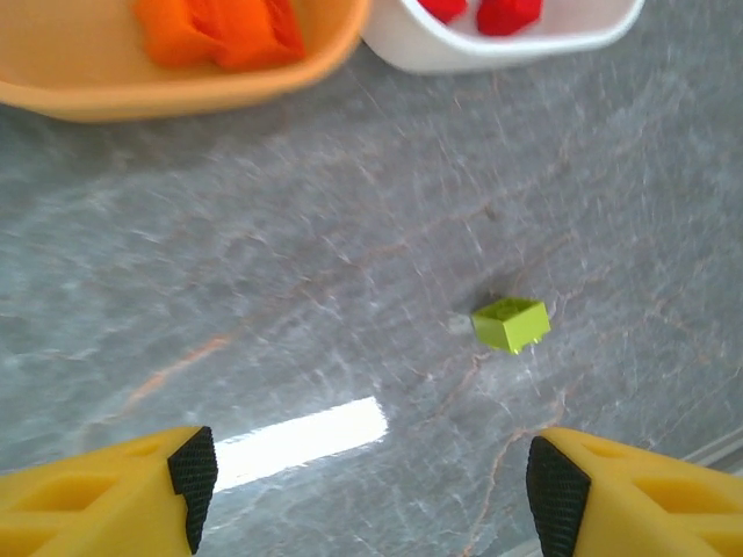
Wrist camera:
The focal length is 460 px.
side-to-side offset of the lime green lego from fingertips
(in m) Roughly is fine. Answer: Right 0.08 m
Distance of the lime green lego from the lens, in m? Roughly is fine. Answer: 0.26 m
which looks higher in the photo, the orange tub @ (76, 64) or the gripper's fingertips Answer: The orange tub @ (76, 64)
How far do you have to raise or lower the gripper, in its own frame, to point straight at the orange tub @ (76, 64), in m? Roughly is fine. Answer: Up 0.07 m
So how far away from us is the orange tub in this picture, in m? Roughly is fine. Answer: 0.19 m
